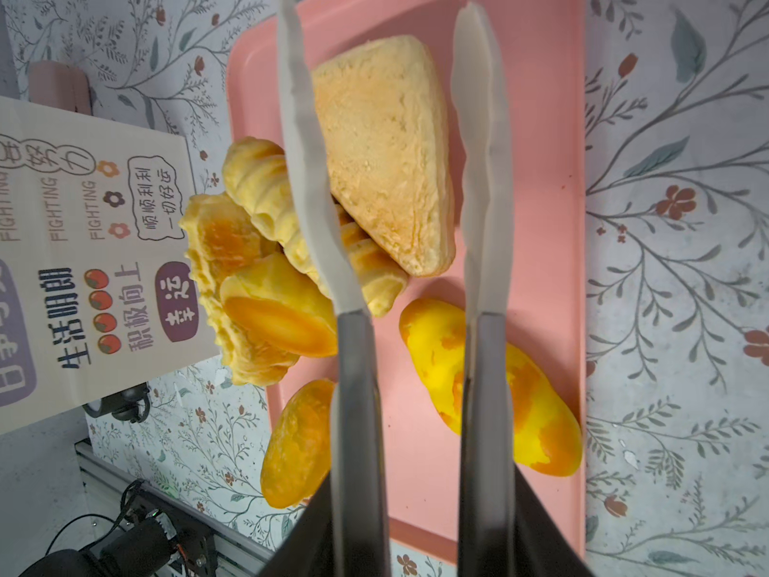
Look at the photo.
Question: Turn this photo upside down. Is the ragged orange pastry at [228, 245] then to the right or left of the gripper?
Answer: right

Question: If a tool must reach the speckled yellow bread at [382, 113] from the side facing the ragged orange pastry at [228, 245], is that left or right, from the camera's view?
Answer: left

